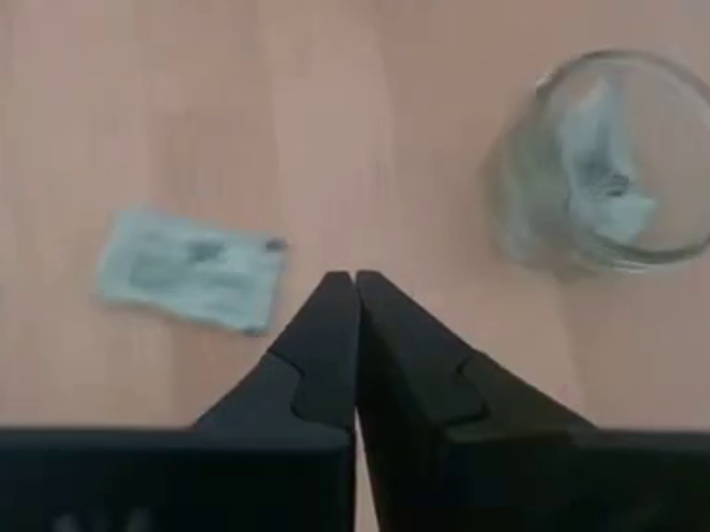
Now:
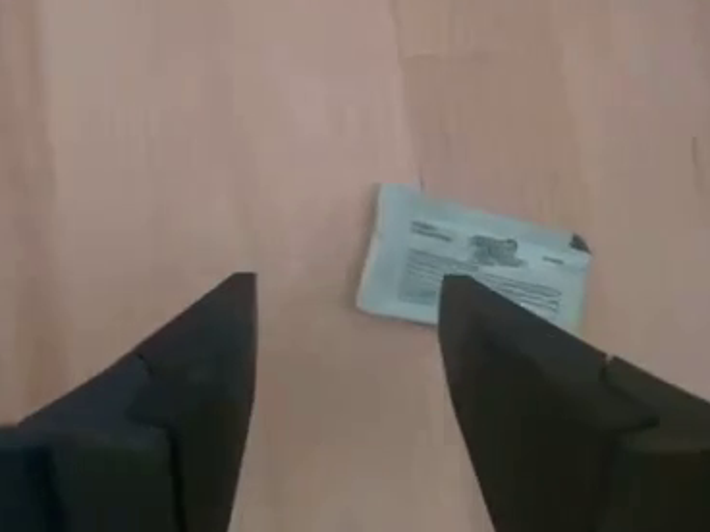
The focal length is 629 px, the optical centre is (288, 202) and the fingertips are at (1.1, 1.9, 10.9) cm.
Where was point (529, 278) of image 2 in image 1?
[232, 272]
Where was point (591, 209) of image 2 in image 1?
[289, 220]
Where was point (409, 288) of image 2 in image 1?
[137, 280]
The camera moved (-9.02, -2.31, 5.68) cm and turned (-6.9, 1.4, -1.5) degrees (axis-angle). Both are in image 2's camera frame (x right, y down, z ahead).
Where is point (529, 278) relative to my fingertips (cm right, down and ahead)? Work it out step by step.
Same point in image 1: (232, 272)
Lens distortion: small
Without the rotation = (232, 272) rotated by (6.9, -1.4, 1.5) degrees = (216, 194)
Shift in x = 216 - 529 = -313 px
Pixels from centre = 216 - 288 = -72 px
Depth = (focal length · move right - pixels from centre · move ahead) / shift = (629 · (-9.02) - (-72) · 5.68) / (-313) = (-5673.58 - (-408.96)) / (-313) = -5264.62 / (-313) = 16.8 cm
Right of the camera = (x - centre x) · depth / focal length = (529 - 288) · 16.8 / 629 = 6.4 cm
Down from the camera = (y - centre y) · depth / focal length = (278 - 202) · 16.8 / 629 = 2.0 cm
Offset = (right, down, depth) - fingertips = (6.4, 2.0, 16.8) - (1.1, 1.9, 10.9) = (5.3, 0.1, 5.9) cm
Would closing now pinch that exact spot? no
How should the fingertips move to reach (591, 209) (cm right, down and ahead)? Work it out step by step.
Same point in image 1: (289, 220)
Lens distortion: small
Without the rotation = (289, 220) rotated by (6.9, -1.4, 1.5) degrees = (274, 144)
Shift in x = 274 - 591 = -317 px
Pixels from centre = 274 - 288 = -14 px
Depth = (focal length · move right - pixels from centre · move ahead) / shift = (629 · (-9.02) - (-14) · 5.68) / (-317) = (-5673.58 - (-79.52)) / (-317) = -5594.06 / (-317) = 17.6 cm
Right of the camera = (x - centre x) · depth / focal length = (591 - 288) · 17.6 / 629 = 8.5 cm
Down from the camera = (y - centre y) · depth / focal length = (209 - 202) · 17.6 / 629 = 0.2 cm
Offset = (right, down, depth) - fingertips = (8.5, 0.2, 17.6) - (1.1, 1.9, 10.9) = (7.4, -1.7, 6.7) cm
Would closing now pinch that exact spot? no
